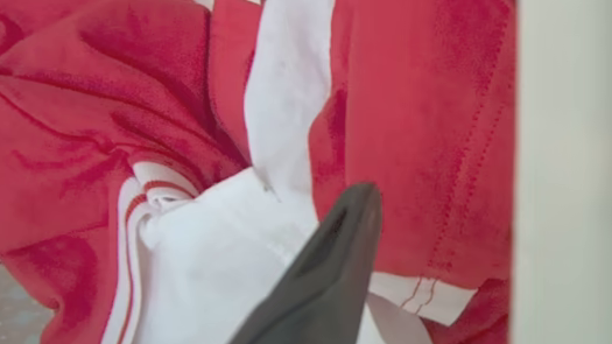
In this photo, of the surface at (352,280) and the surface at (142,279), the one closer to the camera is the surface at (352,280).
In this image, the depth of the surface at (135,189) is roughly nineteen centimetres.
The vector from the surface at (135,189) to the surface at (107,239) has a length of two centimetres.
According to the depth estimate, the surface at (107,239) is twenty-one centimetres from the camera.
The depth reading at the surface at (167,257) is nineteen centimetres.
